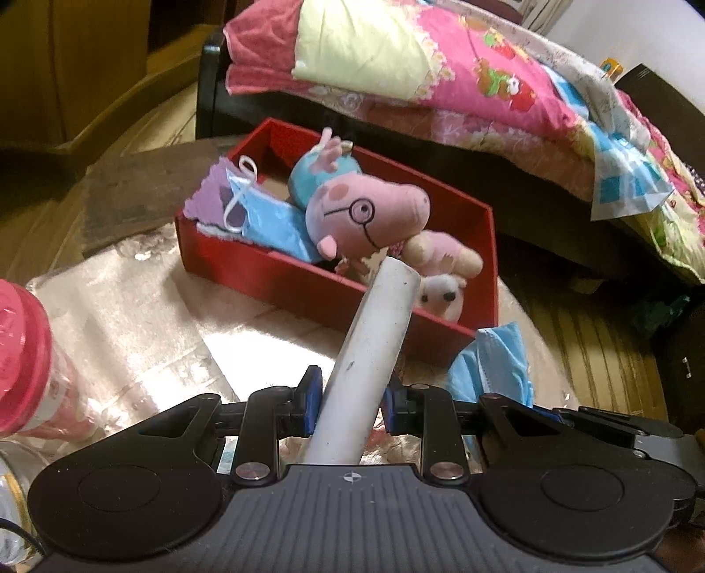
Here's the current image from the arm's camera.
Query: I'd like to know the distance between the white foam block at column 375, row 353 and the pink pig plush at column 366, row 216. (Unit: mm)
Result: approximately 159mm
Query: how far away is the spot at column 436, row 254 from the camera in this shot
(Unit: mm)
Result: approximately 269mm
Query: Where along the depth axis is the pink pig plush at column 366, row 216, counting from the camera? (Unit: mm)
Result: approximately 249mm
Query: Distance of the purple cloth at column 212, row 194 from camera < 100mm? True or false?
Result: false
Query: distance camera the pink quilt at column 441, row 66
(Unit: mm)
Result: approximately 341mm
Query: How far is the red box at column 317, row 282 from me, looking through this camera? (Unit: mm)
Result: approximately 245mm
